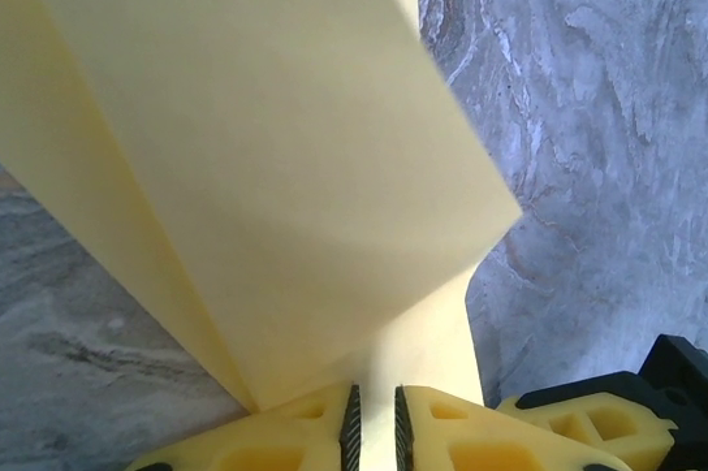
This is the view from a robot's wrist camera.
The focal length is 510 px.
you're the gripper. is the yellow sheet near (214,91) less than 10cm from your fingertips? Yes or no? yes
